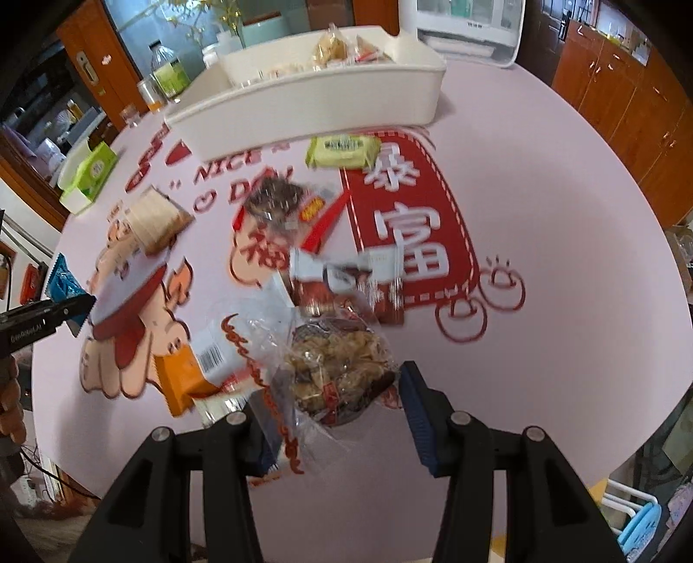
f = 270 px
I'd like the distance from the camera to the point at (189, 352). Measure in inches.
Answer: Approx. 6.4 in
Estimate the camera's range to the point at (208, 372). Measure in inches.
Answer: Approx. 6.2 in
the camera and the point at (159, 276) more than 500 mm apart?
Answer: No
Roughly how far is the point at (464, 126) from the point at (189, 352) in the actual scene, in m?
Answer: Approx. 0.372 m
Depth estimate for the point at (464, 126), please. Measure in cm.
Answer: Approx. 25.3 cm
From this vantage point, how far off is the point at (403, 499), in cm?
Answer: Approx. 13.5 cm
